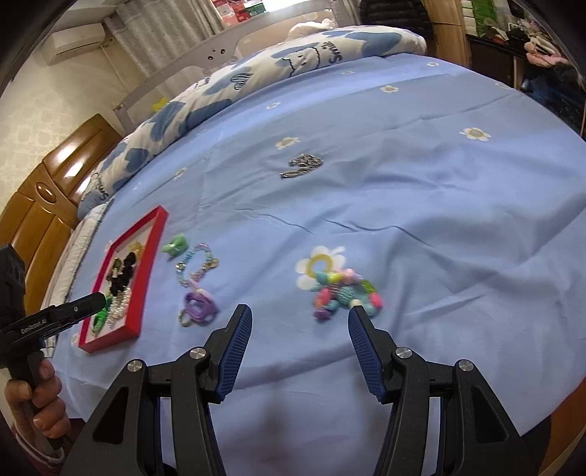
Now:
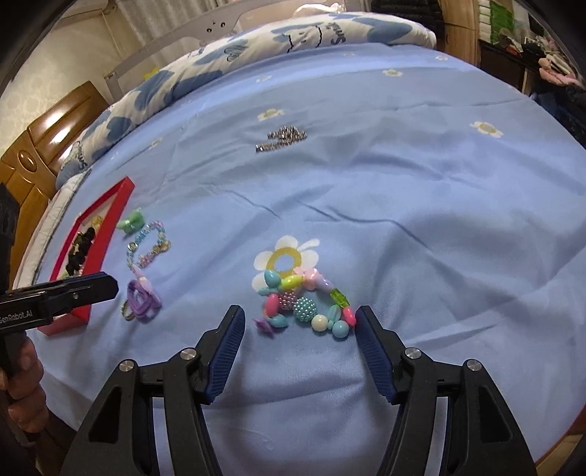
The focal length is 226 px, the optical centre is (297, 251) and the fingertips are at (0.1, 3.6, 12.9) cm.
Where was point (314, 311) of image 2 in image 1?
[352, 297]
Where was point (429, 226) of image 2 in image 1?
[426, 227]
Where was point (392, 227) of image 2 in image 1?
[397, 231]
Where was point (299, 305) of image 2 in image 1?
[341, 294]
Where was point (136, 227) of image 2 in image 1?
[180, 249]
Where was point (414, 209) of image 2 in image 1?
[413, 215]
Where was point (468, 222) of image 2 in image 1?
[457, 220]
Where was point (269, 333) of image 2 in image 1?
[326, 316]
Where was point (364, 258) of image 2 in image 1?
[378, 256]
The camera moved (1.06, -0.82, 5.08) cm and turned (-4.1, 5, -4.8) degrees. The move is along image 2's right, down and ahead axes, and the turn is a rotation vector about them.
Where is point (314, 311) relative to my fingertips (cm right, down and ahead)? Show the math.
In image 1: (352, 297)
Lens distortion: small
Without the rotation = (352, 297) rotated by (4.1, -5, 4.8) degrees = (328, 283)
Parallax in y = 283 - 311 = -28 px
Pixels from centre = 283 - 251 = 32 px
Depth = (focal length * move down - pixels from centre * move ahead) / parallax = (226 * (-0.82) - 32 * 5.08) / (-28) = (-185.32 - 162.56) / (-28) = -347.88 / (-28) = 12.4 cm
Right of the camera = (x - centre x) * depth / focal length = (314 - 297) * 12.4 / 226 = 0.9 cm
Down from the camera = (y - centre y) * depth / focal length = (311 - 251) * 12.4 / 226 = 3.3 cm
Offset = (right, down, depth) - fingertips = (0.9, 3.3, 12.4) - (0.1, 3.6, 12.9) = (0.8, -0.3, -0.5) cm
Between the fingers? yes
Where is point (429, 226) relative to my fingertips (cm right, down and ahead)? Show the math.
In image 1: (426, 227)
Lens distortion: too large to triangulate
Estimated depth ~ 12.4 cm
Right of the camera ~ 8.2 cm
Down from the camera ~ -1.6 cm
Offset = (right, down, depth) - fingertips = (8.2, -1.6, 12.4) - (0.1, 3.6, 12.9) = (8.1, -5.2, -0.5) cm
Between the fingers? no
